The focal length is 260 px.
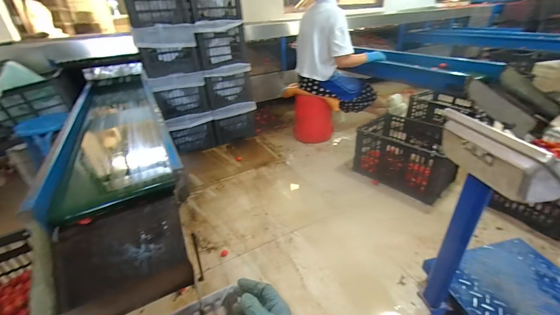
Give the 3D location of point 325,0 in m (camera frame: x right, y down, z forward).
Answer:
(0.271, -0.937, 1.530)

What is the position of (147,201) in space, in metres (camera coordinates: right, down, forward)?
(-0.380, 0.126, 0.738)

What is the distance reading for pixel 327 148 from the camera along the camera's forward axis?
184.5 centimetres

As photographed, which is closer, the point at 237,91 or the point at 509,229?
the point at 509,229

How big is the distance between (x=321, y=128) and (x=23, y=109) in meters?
1.939

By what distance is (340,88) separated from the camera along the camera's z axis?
174.7cm

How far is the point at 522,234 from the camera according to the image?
1.081 m

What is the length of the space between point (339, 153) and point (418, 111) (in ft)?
2.457

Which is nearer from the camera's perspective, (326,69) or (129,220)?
(129,220)

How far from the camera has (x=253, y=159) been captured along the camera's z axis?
6.050 ft

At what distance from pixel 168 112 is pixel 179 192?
1153 mm

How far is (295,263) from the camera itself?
1.020 m

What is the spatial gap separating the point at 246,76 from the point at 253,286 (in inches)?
68.06

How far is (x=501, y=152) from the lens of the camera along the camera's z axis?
468mm

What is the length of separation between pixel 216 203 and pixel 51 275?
0.839 m

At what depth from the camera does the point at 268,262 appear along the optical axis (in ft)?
3.376

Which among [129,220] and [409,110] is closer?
[129,220]

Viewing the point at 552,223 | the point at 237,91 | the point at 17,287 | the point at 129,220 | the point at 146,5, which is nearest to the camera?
the point at 129,220

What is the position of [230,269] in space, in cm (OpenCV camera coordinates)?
(-19.9, 44.5, 102.4)

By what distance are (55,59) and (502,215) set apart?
3.166 metres

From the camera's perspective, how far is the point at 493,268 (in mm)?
861

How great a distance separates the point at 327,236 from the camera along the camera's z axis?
3.738ft

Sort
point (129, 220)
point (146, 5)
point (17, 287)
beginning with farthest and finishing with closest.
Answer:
point (146, 5)
point (17, 287)
point (129, 220)
